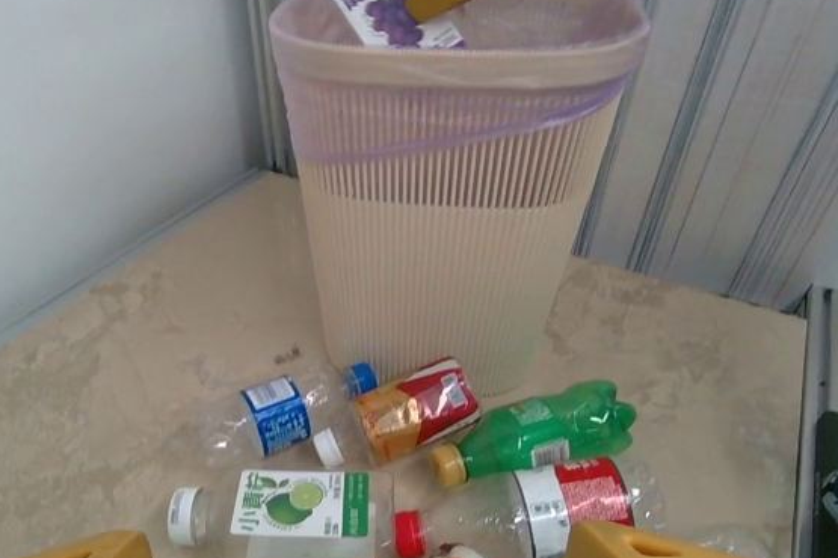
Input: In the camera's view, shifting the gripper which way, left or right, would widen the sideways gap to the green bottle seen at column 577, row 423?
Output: Left
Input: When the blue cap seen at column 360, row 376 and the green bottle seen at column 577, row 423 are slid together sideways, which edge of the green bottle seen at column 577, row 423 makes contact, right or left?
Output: Left
